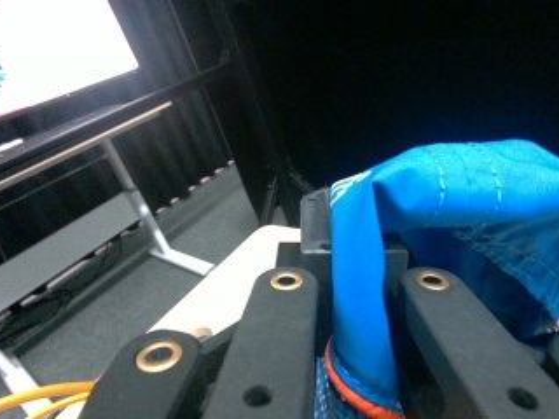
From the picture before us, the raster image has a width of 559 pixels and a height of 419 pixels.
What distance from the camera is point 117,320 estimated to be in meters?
1.62

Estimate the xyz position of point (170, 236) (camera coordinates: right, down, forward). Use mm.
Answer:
(-599, 149, 2134)

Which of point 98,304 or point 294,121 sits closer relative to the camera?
point 294,121

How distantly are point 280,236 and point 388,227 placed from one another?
0.57m

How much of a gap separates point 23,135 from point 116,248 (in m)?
0.77

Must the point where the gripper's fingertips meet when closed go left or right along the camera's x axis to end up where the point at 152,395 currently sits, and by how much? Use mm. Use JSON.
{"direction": "left", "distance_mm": 34}

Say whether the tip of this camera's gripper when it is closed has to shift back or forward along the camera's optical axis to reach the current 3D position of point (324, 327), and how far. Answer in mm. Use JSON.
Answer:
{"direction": "back", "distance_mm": 28}

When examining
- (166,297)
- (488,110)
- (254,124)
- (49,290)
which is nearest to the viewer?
(488,110)

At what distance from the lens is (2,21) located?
1.31 metres

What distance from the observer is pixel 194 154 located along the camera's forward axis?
8.322ft

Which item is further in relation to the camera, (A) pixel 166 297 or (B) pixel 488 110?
(A) pixel 166 297

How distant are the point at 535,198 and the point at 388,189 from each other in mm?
31

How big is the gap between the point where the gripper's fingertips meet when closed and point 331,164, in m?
1.57

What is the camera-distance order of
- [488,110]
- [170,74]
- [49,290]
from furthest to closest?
[170,74]
[49,290]
[488,110]

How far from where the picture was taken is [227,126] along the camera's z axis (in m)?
1.50

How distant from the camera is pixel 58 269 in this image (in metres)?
1.63

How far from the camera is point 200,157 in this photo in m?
2.57

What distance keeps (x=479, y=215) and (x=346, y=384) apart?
1.74 inches

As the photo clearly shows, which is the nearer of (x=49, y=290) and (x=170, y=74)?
(x=49, y=290)

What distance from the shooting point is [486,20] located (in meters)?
0.91

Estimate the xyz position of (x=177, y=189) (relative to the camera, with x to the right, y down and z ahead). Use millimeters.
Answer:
(-651, -129, 2480)

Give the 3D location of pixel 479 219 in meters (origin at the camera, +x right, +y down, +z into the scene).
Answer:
(0.042, 0.002, 0.077)

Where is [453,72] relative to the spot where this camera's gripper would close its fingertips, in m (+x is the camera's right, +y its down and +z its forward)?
(0.475, -0.395, 0.926)

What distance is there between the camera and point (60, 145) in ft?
3.44

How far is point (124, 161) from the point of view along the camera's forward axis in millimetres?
2181

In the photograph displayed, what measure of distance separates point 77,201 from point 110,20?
885 millimetres

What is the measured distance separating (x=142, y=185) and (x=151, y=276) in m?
0.68
